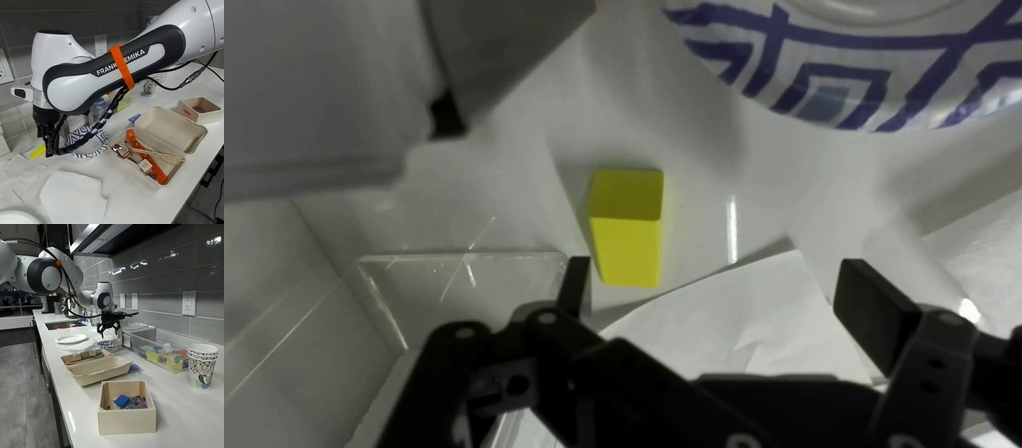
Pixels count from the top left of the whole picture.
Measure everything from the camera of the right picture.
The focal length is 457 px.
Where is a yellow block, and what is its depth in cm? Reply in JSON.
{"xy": [629, 230], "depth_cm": 19.0}
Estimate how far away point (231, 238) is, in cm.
19.5
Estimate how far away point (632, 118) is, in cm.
18.1
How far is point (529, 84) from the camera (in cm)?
17.8
